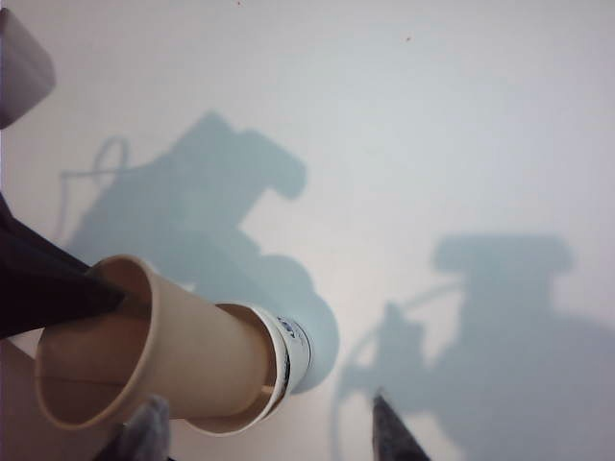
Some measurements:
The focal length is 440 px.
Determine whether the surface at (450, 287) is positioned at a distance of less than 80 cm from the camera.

yes

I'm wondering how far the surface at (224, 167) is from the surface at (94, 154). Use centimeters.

13.6

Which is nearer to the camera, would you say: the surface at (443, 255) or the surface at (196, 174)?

surface at (443, 255)

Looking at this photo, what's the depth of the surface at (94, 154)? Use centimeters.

42.2

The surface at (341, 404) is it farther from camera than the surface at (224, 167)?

no

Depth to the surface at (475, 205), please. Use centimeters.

33.7

